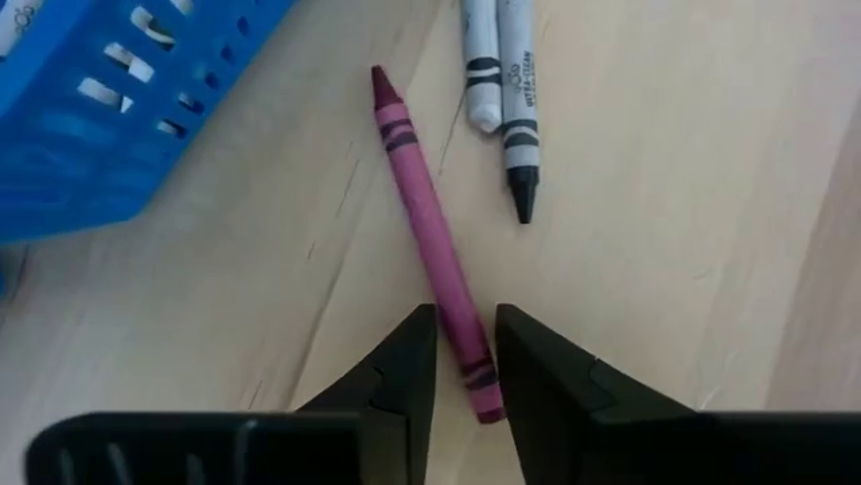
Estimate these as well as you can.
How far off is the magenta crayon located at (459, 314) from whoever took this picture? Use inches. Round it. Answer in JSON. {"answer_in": 4}
